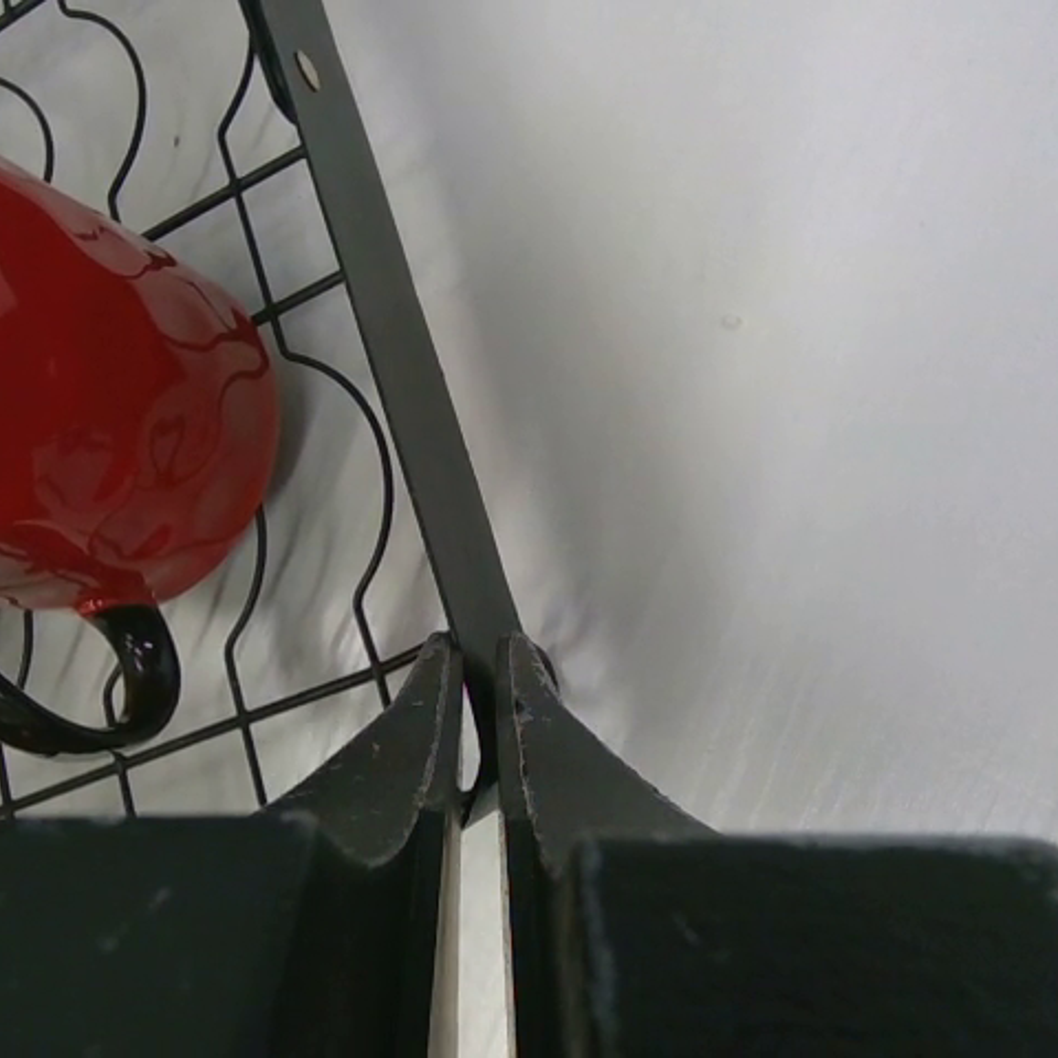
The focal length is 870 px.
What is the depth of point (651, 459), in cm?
20.0
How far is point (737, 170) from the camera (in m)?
0.202
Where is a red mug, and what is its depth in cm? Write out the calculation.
Location: (40, 406)
Opposite edges: (40, 181), (40, 752)
Span in the image = 752 − 181 = 571 px
True span ≈ 9.5 cm
Distance from the camera = focal length × true span / span in the image = 870 × 9.5 / 571 = 14.5 cm
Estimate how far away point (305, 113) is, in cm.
15.6
